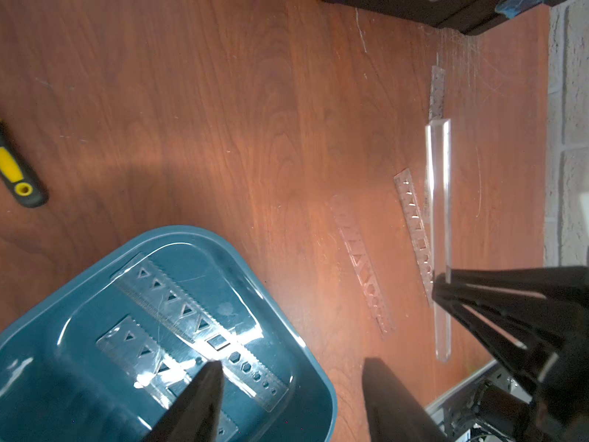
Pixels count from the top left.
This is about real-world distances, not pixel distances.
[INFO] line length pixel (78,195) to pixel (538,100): 0.75 m
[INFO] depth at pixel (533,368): 0.14 m
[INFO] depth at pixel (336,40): 0.29 m
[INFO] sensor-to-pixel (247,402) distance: 0.26 m
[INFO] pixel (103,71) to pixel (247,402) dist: 0.31 m
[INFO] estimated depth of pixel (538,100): 0.49 m
